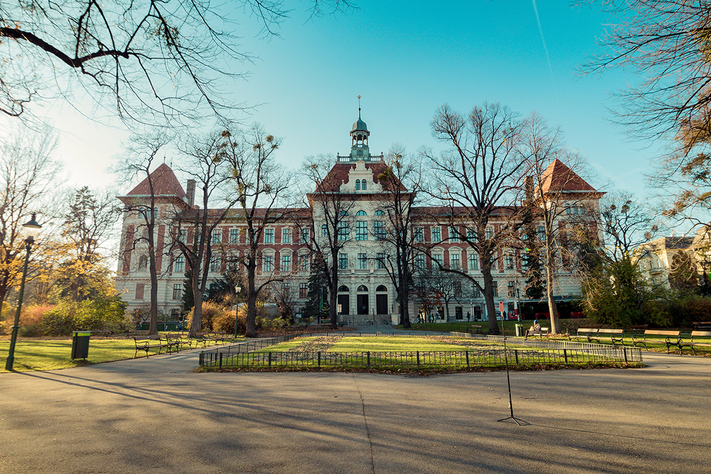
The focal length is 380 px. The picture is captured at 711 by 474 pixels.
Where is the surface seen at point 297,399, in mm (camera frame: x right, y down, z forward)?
(-1156, 3241, 7539)

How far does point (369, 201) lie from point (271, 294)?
2002 centimetres

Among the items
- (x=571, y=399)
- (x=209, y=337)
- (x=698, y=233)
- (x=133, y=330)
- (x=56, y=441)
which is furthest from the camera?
(x=133, y=330)

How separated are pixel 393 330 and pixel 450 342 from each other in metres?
15.3

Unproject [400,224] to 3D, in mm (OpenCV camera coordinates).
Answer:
(4450, -1251, 37000)

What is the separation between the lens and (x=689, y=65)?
619 centimetres

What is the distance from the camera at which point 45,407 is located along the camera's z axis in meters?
6.80

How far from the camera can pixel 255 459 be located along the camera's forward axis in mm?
4602

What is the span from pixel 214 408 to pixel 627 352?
14722mm

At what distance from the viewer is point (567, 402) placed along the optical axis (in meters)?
7.32

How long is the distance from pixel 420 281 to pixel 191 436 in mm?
46477

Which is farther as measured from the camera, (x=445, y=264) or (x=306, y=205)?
(x=445, y=264)

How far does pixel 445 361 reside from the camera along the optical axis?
38.8 ft

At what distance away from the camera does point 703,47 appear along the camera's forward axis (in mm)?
5848

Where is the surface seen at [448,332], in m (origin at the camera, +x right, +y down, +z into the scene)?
(6.97, 7.15, 28.16)

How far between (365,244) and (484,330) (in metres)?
26.9

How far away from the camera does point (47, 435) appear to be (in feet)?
17.5

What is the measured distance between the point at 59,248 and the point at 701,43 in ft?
83.3

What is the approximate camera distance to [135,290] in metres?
52.6

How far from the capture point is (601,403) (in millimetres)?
7152

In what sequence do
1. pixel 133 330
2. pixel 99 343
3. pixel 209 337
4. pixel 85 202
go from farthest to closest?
pixel 85 202
pixel 133 330
pixel 209 337
pixel 99 343

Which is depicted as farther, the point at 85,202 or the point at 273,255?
the point at 273,255

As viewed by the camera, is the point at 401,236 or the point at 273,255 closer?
the point at 401,236
